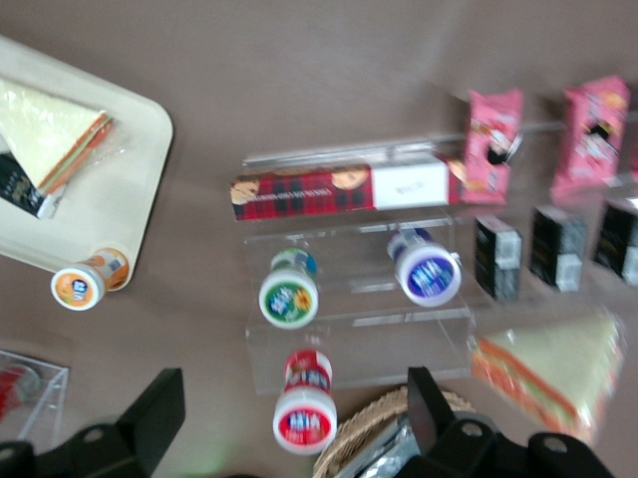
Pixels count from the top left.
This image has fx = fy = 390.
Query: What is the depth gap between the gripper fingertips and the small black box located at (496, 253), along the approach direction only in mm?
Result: About 224mm.
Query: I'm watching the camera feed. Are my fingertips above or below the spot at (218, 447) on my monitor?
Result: Above.
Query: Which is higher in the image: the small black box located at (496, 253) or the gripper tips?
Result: The small black box located at (496, 253).
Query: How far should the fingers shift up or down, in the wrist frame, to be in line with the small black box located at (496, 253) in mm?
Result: Up by 11mm.
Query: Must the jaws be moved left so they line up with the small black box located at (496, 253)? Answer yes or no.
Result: No.
